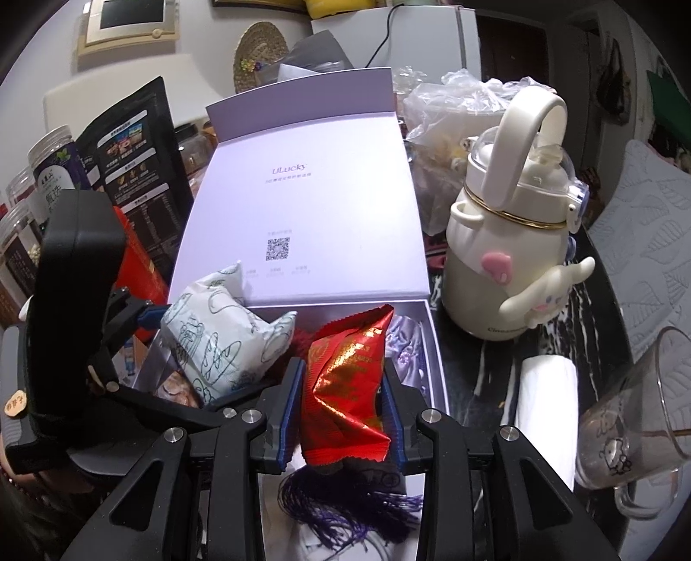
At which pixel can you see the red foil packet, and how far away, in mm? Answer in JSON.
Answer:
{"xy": [345, 388], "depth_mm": 96}

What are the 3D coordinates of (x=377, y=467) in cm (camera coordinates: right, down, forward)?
(2.2, 10.1, 13.1)

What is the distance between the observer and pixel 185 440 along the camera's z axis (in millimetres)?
62

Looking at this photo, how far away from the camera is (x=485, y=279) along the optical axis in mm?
154

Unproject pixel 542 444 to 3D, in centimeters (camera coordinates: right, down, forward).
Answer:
(13.3, 9.8, 11.5)

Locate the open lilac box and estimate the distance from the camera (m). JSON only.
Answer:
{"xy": [429, 343], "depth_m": 0.163}

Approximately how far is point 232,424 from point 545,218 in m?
0.182

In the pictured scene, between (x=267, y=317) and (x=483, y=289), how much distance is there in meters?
0.158

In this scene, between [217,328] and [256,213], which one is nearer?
[217,328]

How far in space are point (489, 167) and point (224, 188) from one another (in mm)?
241

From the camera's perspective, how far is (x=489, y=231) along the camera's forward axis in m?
0.141

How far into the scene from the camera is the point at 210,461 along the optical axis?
2.45 inches

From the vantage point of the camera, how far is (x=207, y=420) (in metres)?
0.102

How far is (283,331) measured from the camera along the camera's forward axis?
0.143 metres

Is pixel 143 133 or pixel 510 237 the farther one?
pixel 143 133

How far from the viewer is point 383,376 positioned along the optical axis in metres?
0.103

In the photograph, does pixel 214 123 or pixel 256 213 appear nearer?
pixel 256 213

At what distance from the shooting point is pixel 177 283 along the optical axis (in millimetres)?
214

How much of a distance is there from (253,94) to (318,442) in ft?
1.095
